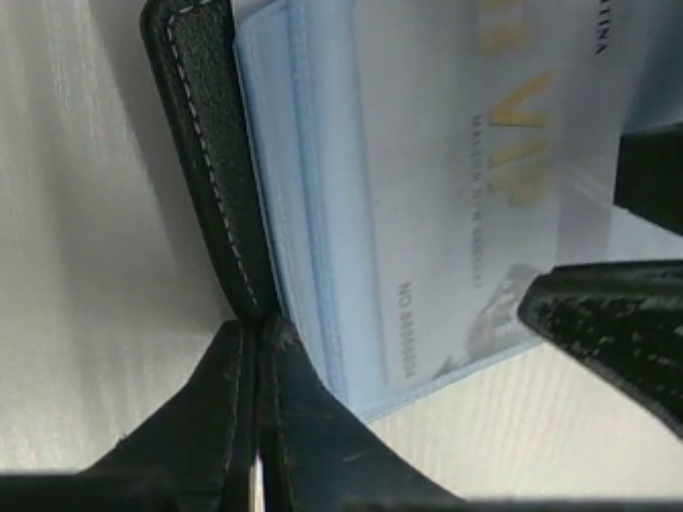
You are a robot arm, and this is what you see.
Report the depth value at the spot at pixel column 347, row 78.
[A] 2.9 inches
[B] 5.2 inches

B

Tell me the distance between the spot at pixel column 347, row 78 and the spot at pixel column 249, row 331.
[A] 1.8 inches
[B] 3.8 inches

A

Any idea how far the spot at pixel column 247, row 229 is from the spot at pixel column 60, row 143?
[A] 1.4 inches
[B] 0.9 inches
[C] 0.6 inches

A

Estimate the distance that separates the spot at pixel column 74, row 453 and the spot at pixel column 427, row 233.
[A] 0.7 inches
[B] 3.1 inches
[C] 1.5 inches
[D] 6.6 inches

B

Where along the depth axis is the spot at pixel column 653, row 386, counting from the camera?
[A] 5.5 inches
[B] 2.3 inches
[C] 3.6 inches
[D] 8.5 inches

A

Give me the range from the camera to the spot at pixel column 249, row 331.
[A] 8.1 inches
[B] 5.4 inches

B

Tell me if the spot at pixel column 60, row 143 is beyond 3.2 inches from the camera.
[A] No
[B] Yes

B

